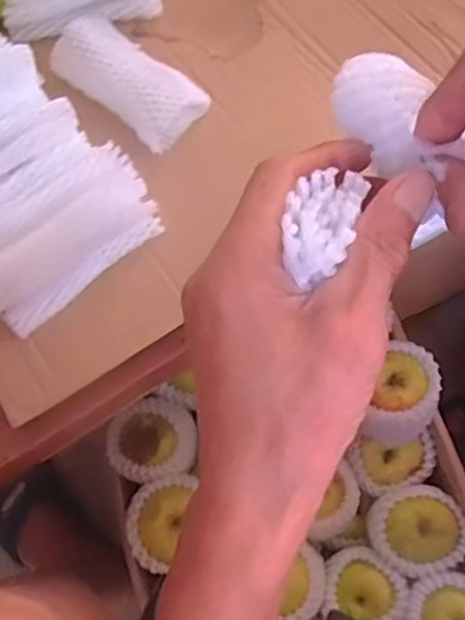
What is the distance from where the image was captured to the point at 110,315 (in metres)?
0.464

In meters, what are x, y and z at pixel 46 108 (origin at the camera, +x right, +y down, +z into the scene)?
(-0.132, -0.143, 0.484)

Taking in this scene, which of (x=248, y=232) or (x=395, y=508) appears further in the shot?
(x=395, y=508)

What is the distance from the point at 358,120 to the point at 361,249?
0.061 m

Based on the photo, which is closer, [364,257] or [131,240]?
[364,257]

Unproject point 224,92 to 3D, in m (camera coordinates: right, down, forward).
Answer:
(-0.006, -0.167, 0.521)

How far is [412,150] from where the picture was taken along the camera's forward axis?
0.846 ft

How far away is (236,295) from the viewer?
23.7 centimetres

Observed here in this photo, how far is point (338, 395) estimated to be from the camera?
22.6cm

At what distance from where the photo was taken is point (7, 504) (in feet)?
2.556

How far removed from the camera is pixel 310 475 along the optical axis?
228 mm

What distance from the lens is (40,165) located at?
46.6 cm

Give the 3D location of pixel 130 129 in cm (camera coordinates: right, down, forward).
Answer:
(-7.6, -13.5, 50.9)

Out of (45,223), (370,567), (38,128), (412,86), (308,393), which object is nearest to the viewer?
(308,393)

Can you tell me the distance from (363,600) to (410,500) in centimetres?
9.3

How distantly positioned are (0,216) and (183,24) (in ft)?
0.788

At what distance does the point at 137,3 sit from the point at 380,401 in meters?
0.386

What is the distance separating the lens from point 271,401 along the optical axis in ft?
0.745

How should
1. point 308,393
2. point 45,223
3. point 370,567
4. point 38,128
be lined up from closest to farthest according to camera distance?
point 308,393 < point 45,223 < point 38,128 < point 370,567

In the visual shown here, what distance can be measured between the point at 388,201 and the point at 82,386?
278 mm

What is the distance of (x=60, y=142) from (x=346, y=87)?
10.27 inches

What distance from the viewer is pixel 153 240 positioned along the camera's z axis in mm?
471

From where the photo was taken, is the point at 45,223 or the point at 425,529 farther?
the point at 425,529
